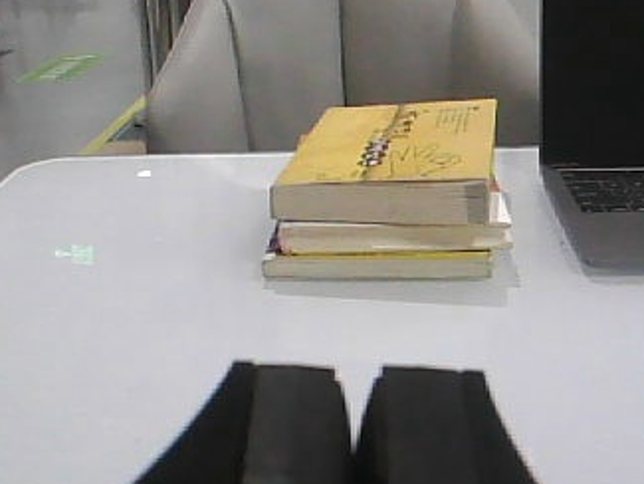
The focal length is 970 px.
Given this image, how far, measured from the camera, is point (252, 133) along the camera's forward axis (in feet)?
3.775

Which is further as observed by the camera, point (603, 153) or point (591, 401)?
point (603, 153)

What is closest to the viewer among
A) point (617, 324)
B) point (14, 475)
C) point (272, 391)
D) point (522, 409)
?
point (272, 391)

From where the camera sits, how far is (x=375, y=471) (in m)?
0.093

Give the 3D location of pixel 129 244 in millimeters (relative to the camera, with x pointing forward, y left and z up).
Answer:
(722, 141, -2)

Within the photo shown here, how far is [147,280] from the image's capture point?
0.662 m

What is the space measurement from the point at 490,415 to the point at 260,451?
0.081 ft

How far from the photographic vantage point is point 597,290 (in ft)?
2.010

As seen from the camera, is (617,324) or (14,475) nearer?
(14,475)

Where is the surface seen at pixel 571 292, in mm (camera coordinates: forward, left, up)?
(612, -158, -32)

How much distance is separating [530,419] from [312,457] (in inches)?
15.87

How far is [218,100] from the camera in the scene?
1.110m

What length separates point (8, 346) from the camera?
1.914ft

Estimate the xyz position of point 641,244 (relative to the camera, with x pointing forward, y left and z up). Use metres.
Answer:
(0.656, -0.217, -0.002)

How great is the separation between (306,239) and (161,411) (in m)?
0.178

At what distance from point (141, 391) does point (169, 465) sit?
442 mm

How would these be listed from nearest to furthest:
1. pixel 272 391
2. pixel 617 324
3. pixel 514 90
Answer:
pixel 272 391
pixel 617 324
pixel 514 90

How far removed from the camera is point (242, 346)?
1.870ft

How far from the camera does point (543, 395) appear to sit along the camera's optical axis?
0.503m

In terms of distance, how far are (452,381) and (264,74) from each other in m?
1.066

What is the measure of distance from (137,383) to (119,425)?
40 mm

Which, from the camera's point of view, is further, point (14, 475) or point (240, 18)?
point (240, 18)

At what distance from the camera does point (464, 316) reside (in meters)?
0.590
